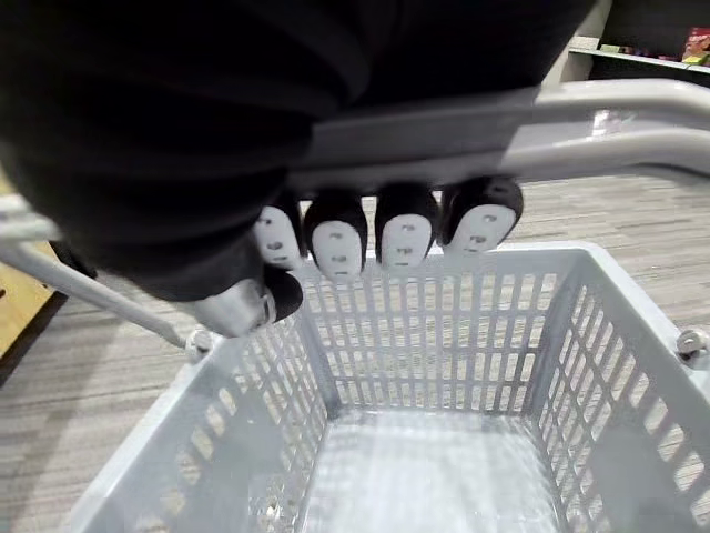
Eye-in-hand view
Need the camera-distance difference: the spot at pixel (382, 201) minus the spot at pixel (530, 78). (in millimeters) Return JSON.
=> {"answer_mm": 21}
Tell me the distance between the camera and the spot at pixel (645, 137). (in millimeters) Return JSON.
=> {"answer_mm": 63}
What's the depth of the spot at pixel (650, 502) in this frame (millimeters)? Return JSON.
=> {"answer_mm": 147}
How far off is the spot at pixel (545, 423) from whoever took this picture (millimeters)? Return JSON.
=> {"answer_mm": 327}
Tell me the distance from the viewpoint to the spot at pixel (416, 171). (in millimeters) Return JSON.
=> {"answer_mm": 75}
From the camera, how far is the spot at pixel (346, 404) (millimeters)? Return JSON.
=> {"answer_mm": 404}
